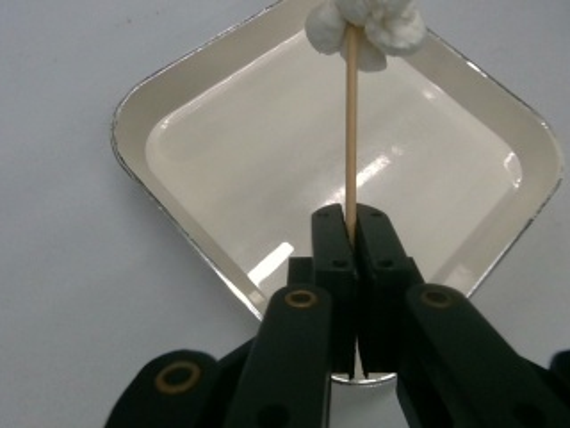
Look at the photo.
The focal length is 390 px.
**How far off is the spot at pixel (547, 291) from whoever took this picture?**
154 mm

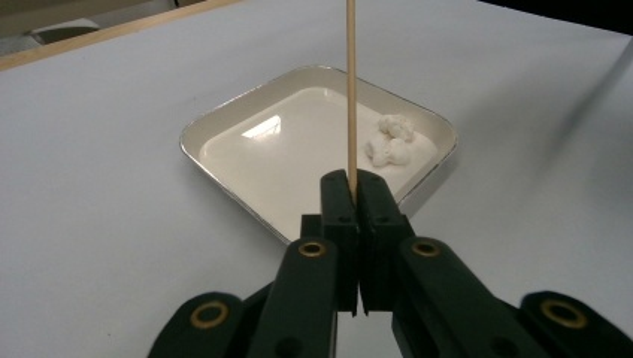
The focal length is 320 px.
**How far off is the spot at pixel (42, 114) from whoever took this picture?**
264 mm

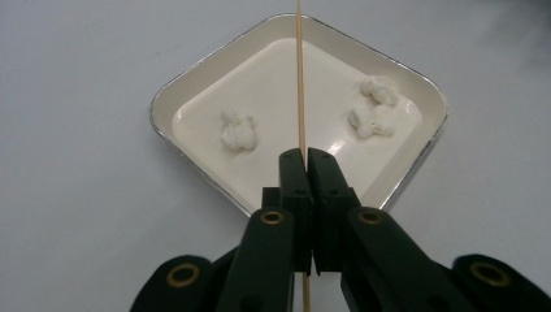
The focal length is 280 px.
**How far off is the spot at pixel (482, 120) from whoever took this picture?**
196 mm

